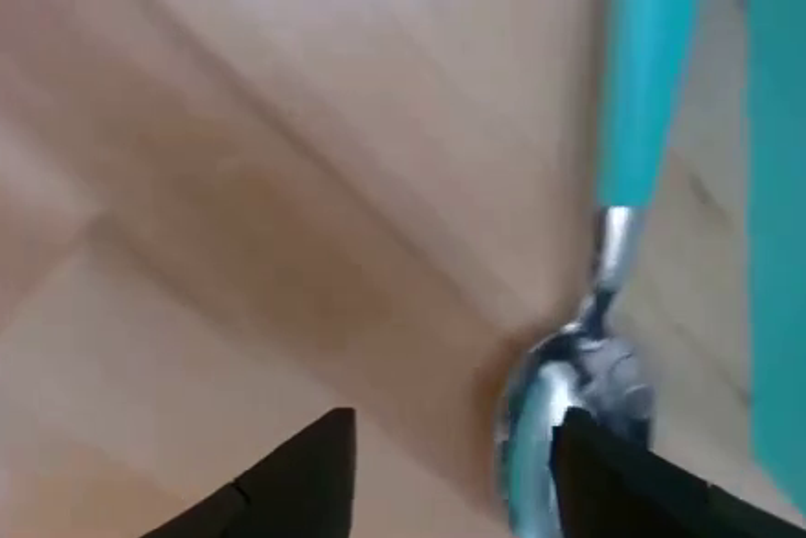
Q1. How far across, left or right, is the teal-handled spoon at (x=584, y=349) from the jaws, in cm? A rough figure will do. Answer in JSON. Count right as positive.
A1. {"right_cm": 3}

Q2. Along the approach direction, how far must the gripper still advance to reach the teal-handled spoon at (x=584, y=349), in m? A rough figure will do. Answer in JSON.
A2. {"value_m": 0.03}

